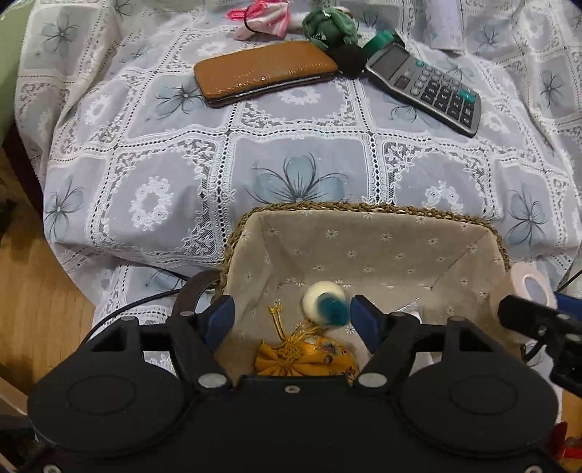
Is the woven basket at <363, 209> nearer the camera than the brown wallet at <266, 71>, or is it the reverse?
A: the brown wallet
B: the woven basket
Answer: B
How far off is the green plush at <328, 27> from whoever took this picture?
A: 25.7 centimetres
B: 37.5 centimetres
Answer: A
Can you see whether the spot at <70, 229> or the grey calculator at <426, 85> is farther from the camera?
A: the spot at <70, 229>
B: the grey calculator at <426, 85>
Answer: B
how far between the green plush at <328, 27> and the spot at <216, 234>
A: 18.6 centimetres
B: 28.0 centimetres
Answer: B
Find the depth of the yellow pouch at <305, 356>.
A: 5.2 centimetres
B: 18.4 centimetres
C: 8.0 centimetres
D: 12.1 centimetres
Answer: B
